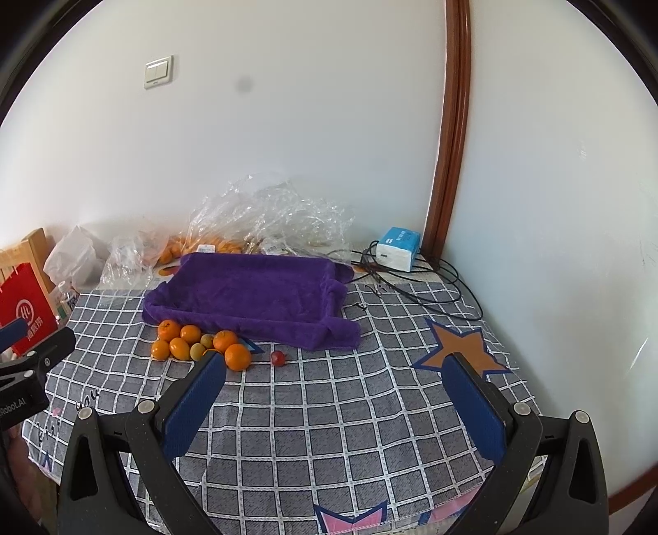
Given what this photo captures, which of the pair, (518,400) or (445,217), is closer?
(518,400)

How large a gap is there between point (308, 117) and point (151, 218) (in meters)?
0.53

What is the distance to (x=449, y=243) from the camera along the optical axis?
0.69m

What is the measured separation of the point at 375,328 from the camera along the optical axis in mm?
416

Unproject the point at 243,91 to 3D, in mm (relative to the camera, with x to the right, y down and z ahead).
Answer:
(-225, -471, 472)

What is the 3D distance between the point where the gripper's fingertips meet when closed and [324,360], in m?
0.26

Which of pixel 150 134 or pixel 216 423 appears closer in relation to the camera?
pixel 216 423

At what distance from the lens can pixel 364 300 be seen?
49.1 cm

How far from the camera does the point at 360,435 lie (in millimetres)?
268

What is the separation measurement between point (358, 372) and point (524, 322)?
1.173 ft

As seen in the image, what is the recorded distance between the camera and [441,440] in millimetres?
256

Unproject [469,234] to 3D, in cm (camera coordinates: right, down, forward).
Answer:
(35.6, -12.0, 59.1)

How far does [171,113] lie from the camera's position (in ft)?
1.49

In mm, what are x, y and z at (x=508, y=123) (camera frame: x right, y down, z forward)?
(382, -344, 375)

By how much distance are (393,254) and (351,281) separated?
0.13 m

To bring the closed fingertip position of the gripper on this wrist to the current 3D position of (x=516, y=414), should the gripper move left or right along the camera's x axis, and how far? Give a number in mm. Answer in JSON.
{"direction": "right", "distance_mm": 59}

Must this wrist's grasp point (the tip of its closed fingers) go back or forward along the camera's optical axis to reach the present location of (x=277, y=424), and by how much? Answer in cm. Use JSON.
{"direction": "forward", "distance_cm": 14.4}

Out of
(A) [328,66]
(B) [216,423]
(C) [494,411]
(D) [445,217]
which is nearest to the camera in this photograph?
(C) [494,411]

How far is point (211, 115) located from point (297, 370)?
62.1 centimetres

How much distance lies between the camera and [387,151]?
24.06 inches

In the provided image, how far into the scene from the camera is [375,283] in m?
0.56

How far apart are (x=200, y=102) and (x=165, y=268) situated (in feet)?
1.44

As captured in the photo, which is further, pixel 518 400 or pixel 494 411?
pixel 518 400

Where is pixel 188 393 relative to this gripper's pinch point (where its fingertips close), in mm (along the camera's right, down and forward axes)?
(-53, 4, -56)

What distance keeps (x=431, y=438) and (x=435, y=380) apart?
0.314ft

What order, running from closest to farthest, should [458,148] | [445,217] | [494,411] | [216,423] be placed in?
[494,411] < [216,423] < [458,148] < [445,217]

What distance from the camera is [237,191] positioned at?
583 millimetres
